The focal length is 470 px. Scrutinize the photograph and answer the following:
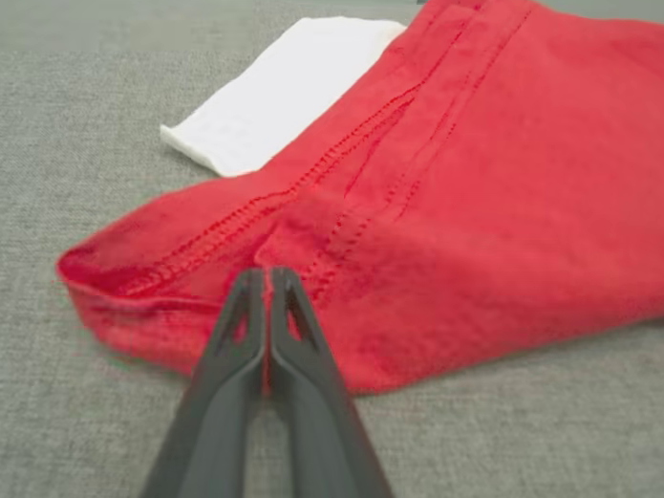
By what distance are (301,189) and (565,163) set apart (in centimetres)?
8.0

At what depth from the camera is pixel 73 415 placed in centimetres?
9.5

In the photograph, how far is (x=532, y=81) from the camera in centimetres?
17.6

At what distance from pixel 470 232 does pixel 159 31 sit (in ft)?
0.591

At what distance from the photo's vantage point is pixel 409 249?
119mm

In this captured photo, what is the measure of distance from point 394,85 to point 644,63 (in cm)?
9.8

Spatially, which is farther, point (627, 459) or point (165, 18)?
point (165, 18)

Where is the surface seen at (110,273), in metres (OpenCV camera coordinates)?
(-0.054, 0.006, 0.108)

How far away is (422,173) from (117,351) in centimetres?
9.8

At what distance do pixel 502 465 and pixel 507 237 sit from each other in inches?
2.23

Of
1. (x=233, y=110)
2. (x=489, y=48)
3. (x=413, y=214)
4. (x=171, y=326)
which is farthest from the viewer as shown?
(x=489, y=48)

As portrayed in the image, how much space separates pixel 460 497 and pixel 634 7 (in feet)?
2.437

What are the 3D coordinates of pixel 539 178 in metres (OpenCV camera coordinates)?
(0.059, -0.021, 0.147)

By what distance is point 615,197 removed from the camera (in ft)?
0.474

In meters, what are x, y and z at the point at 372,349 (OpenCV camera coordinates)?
(0.009, 0.024, 0.112)

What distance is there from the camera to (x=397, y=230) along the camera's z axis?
0.399 ft

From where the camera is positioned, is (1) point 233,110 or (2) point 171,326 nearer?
(2) point 171,326

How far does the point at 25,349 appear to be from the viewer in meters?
0.102

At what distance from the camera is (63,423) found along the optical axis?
93 mm

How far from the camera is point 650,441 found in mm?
113

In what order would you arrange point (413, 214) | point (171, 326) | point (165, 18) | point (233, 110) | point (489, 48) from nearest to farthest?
point (171, 326)
point (413, 214)
point (233, 110)
point (489, 48)
point (165, 18)

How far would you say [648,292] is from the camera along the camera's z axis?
0.124 metres

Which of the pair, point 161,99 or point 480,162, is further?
point 161,99
